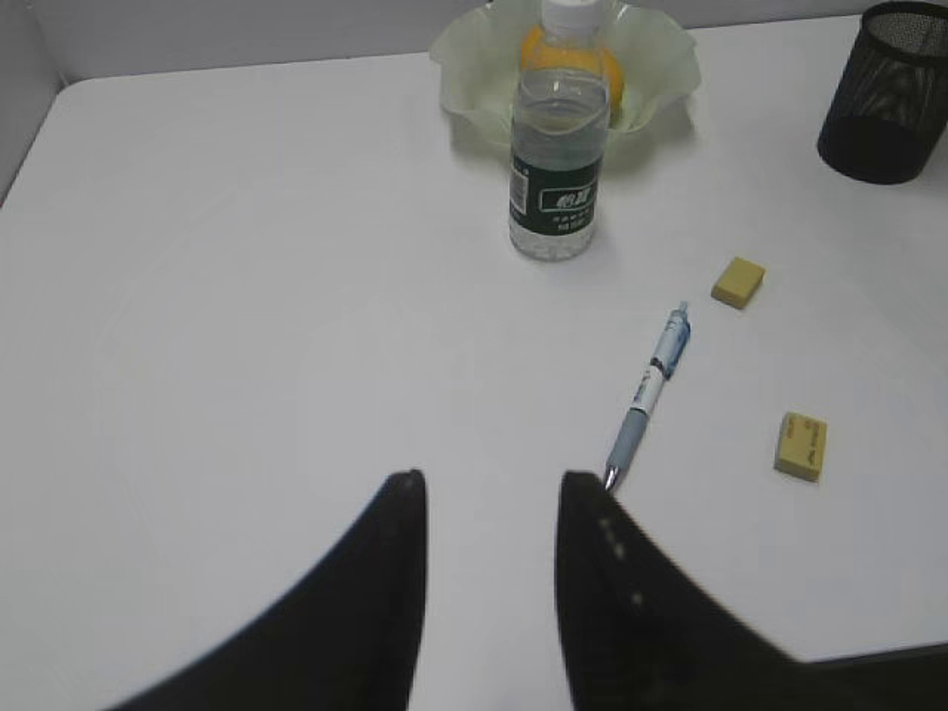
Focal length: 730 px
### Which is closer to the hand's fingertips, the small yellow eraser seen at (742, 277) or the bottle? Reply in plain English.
The bottle sits closer.

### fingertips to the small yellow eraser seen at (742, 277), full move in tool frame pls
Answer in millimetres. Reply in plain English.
You'd move 168mm to the right, 65mm down and 351mm forward.

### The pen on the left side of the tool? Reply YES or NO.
NO

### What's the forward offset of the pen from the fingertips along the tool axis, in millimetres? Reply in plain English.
Around 314mm to go.

